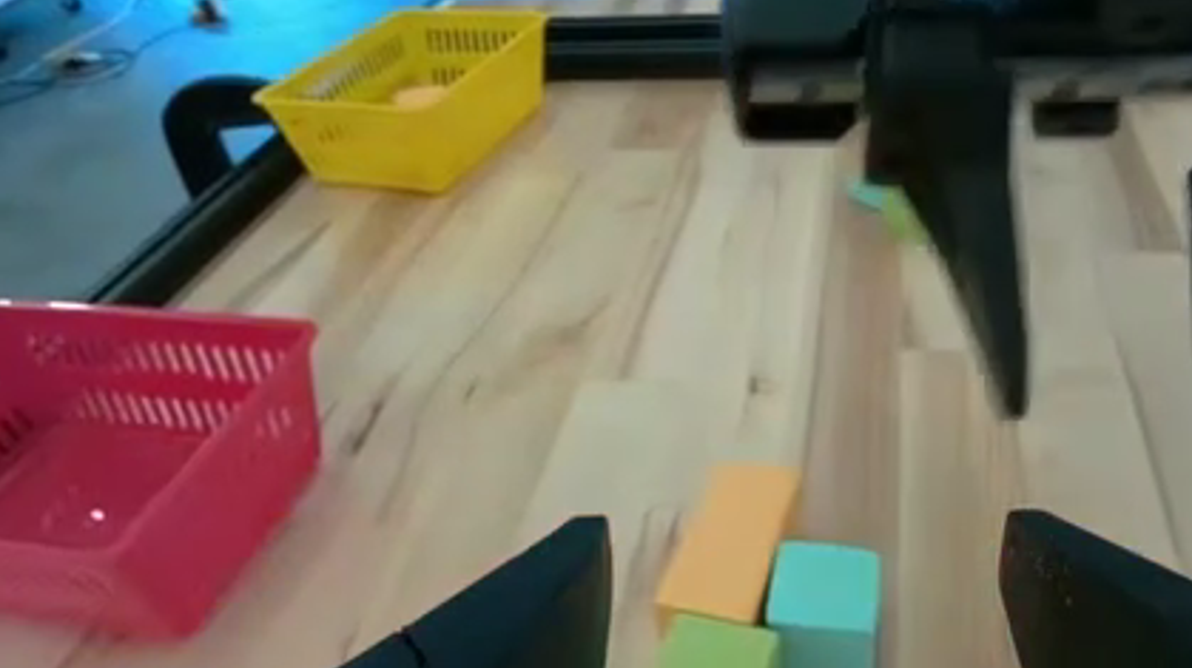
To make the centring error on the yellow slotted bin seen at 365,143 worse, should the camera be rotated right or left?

right

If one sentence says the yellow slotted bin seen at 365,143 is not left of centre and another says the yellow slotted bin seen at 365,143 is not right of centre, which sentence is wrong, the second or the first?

the first

